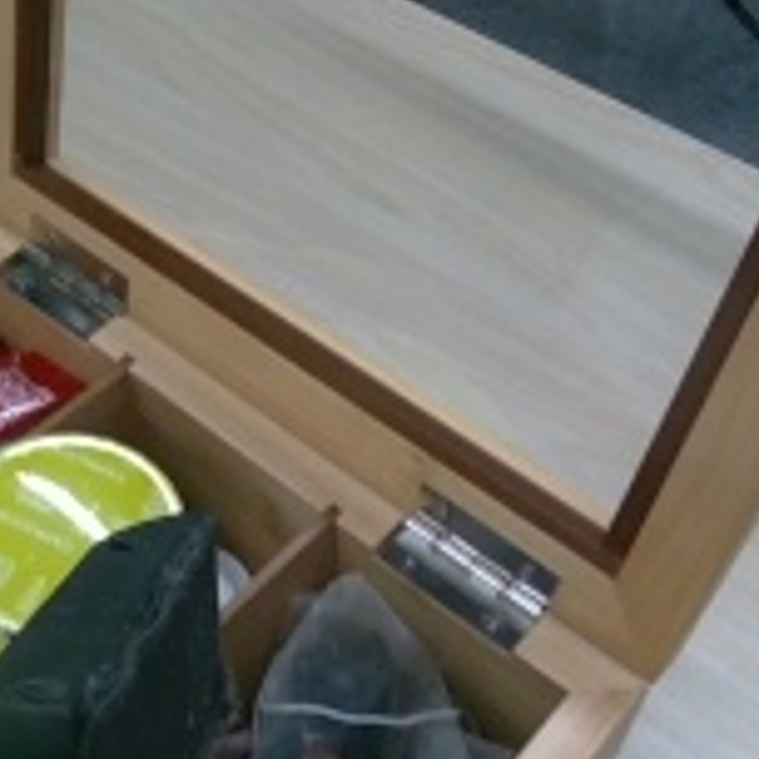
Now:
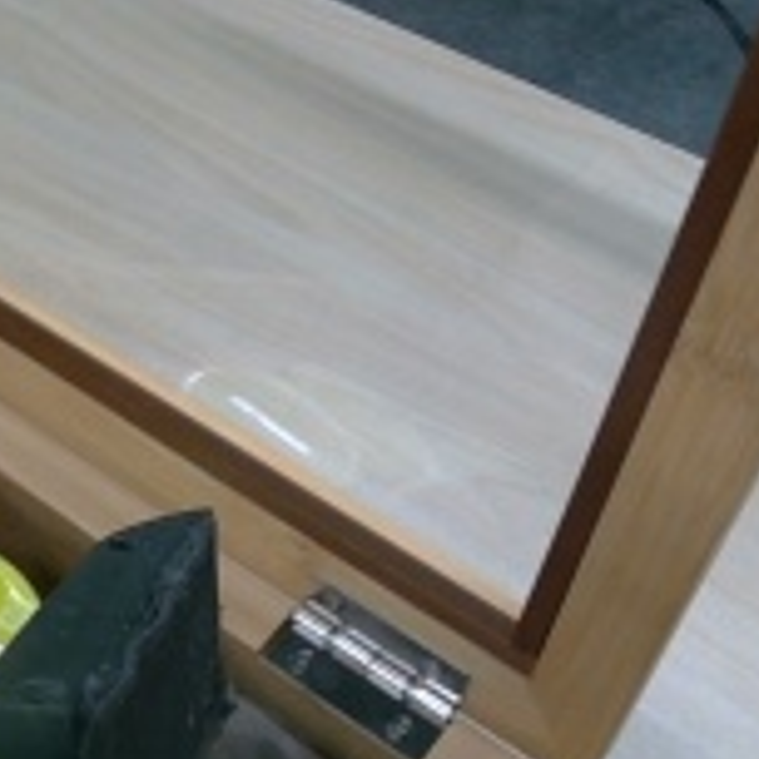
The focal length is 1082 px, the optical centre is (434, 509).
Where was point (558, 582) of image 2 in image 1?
[647, 490]
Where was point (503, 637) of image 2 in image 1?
[594, 542]
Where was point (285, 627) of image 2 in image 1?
[394, 534]
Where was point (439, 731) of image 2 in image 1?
[527, 628]
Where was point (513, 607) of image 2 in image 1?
[604, 518]
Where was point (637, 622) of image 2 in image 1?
[716, 524]
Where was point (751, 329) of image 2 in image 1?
out of view
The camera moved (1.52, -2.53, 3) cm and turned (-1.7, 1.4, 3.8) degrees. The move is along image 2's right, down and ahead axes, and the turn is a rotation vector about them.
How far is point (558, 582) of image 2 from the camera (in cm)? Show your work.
Match in image 1: (647, 490)
Lens distortion: small
Corrected for the turn = (647, 490) rotated by (1.7, -1.4, -3.8) degrees = (617, 445)
Disparity in y = 445 − 582 = -137 px
Pixels from centre = 445 − 509 = -64 px
Depth = (focal length × move down − pixels from centre × move ahead) ÷ disparity = (1082 × (-2.53) − (-64) × 3) ÷ (-137) = (-2737.46 − (-192)) ÷ (-137) = -2545.46 ÷ (-137) = 18.6 cm
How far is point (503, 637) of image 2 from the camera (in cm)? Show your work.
Match in image 1: (594, 542)
Lens distortion: small
Corrected for the turn = (594, 542) rotated by (1.7, -1.4, -3.8) degrees = (568, 500)
Disparity in y = 500 − 637 = -137 px
Pixels from centre = 500 − 509 = -9 px
Depth = (focal length × move down − pixels from centre × move ahead) ÷ disparity = (1082 × (-2.53) − (-9) × 3) ÷ (-137) = (-2737.46 − (-27)) ÷ (-137) = -2710.46 ÷ (-137) = 19.8 cm
